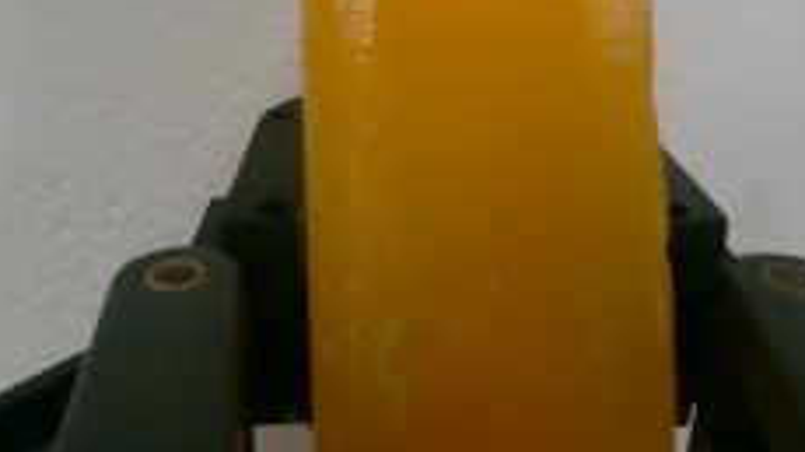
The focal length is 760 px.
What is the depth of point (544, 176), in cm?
7.2
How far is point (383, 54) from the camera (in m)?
0.07
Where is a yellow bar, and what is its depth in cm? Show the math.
Location: (491, 278)
Opposite edges: (308, 183), (658, 172)
Span in the image = sqrt((658 - 308)^2 + (183 - 172)^2) = 350 px
Actual span: about 3.4 cm
Distance = focal length * actual span / span in the image = 760 * 3.4 / 350 = 7.4 cm
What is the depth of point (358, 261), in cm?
7.2
